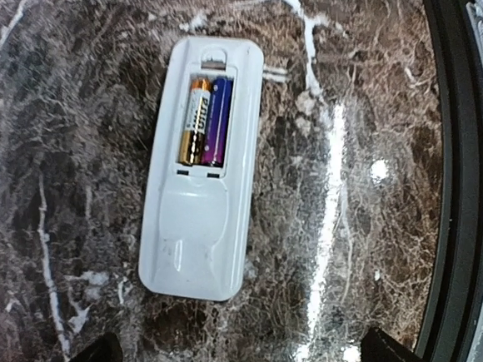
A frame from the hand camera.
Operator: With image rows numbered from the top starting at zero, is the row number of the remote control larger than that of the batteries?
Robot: yes
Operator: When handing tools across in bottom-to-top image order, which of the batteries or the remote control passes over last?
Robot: the batteries
